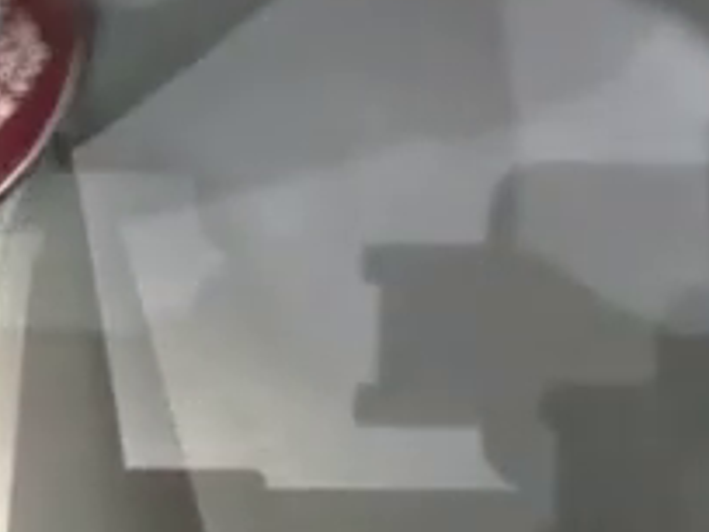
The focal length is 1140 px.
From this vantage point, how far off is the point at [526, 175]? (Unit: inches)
6.8 inches
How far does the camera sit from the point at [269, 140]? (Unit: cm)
17.3 centimetres
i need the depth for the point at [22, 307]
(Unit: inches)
6.6 inches
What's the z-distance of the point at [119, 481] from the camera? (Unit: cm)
16.3 centimetres
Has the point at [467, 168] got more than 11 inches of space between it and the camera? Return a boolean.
False
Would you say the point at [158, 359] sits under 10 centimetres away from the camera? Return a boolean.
False
